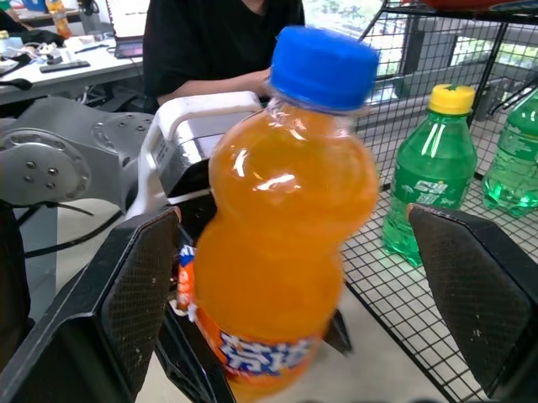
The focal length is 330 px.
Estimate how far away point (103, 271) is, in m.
0.064
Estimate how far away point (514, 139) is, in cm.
33.5
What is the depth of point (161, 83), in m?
0.843
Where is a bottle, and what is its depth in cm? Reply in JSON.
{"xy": [435, 159], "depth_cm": 25.8}
